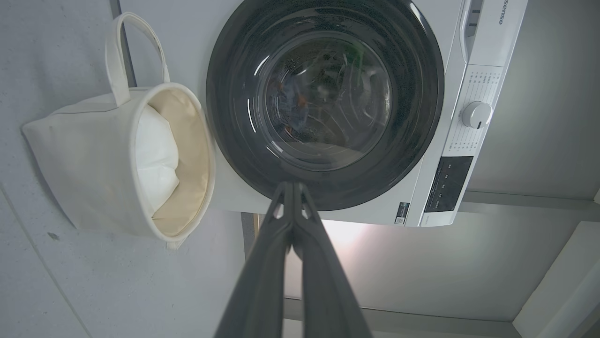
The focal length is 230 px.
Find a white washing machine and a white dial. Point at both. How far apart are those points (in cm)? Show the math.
White washing machine: at (347, 87), depth ~ 50.5 cm
White dial: at (478, 111), depth ~ 45.1 cm
Offset in the image plane ~ 26.5 cm
Depth offset = 50.5 - 45.1 = 5.4 cm
Total distance = sqrt(offset in the image plane**2 + depth offset**2) = sqrt(26.5**2 + 5.4**2) = 27.0 cm
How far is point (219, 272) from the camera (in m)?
1.179
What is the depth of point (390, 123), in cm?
49.5
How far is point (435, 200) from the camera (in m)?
0.556
